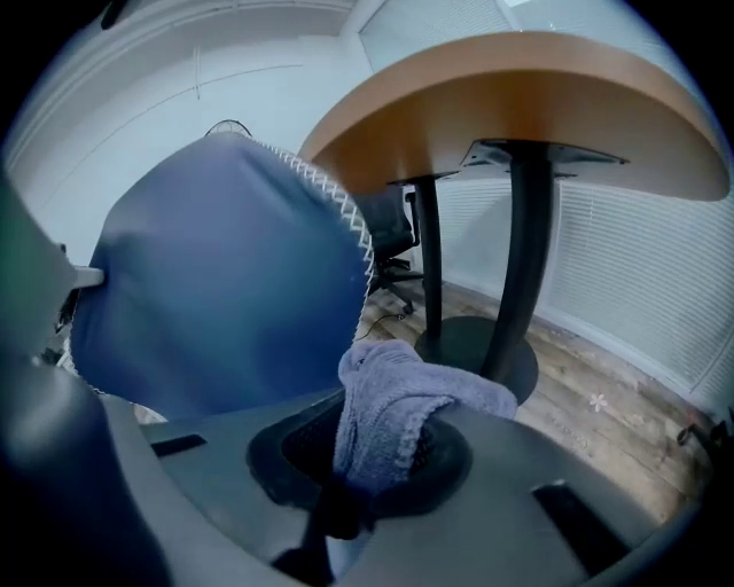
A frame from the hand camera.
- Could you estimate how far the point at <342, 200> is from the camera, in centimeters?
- 10.9 centimeters
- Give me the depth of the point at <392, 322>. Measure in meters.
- 1.010 meters
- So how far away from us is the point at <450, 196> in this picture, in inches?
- 37.2 inches
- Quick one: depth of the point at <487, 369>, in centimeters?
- 39.0 centimeters
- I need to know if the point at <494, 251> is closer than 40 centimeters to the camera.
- no
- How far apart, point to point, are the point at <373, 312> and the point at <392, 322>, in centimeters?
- 18.1 centimeters
